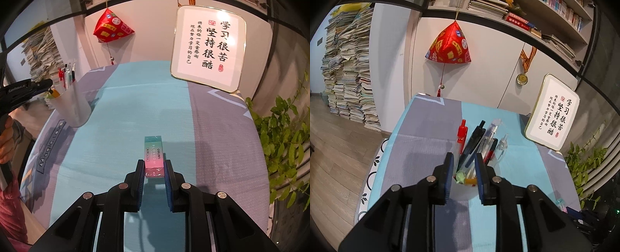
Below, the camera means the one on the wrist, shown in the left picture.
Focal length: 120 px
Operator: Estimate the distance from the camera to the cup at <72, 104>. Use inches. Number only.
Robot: 7.8
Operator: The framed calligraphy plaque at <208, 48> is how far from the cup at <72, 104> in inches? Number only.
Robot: 13.7
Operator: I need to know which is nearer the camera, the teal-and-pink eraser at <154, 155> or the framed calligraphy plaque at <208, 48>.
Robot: teal-and-pink eraser
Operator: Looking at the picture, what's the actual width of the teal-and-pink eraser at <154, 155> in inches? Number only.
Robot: 0.8
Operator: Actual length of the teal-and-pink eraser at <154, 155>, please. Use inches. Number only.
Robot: 1.9
